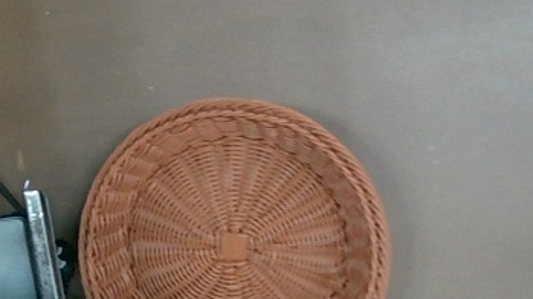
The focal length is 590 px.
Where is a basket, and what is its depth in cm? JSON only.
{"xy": [234, 226], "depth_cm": 59.0}
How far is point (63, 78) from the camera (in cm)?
60.3
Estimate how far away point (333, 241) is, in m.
0.59
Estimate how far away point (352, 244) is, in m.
0.58
